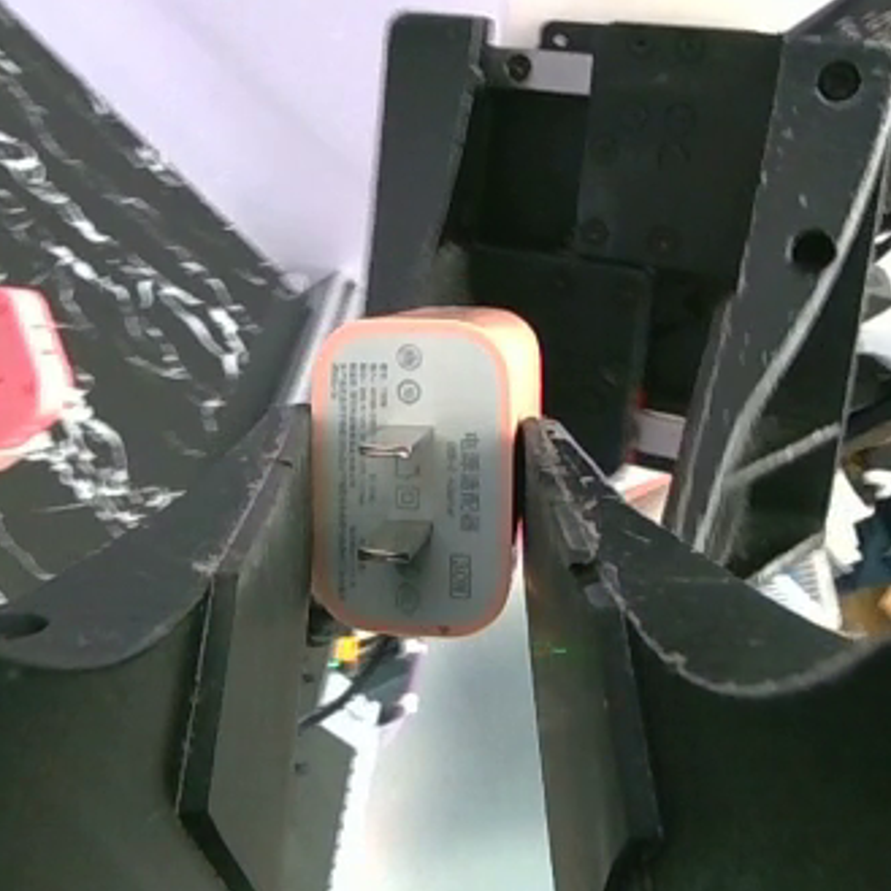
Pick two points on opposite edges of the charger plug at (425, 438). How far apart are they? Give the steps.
Real span ~ 4.2 cm
Edge pixels: (425, 310), (425, 635)
Apparent span = 635 - 310 = 325 px
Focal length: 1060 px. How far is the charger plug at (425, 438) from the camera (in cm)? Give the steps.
Depth = focal length * real span / apparent span = 1060 * 4.2 / 325 = 13.7 cm
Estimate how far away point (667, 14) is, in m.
0.231
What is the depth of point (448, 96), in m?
0.221
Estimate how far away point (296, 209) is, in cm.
84.4
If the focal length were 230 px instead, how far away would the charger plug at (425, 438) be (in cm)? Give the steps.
Depth = focal length * real span / apparent span = 230 * 4.2 / 325 = 3.0 cm
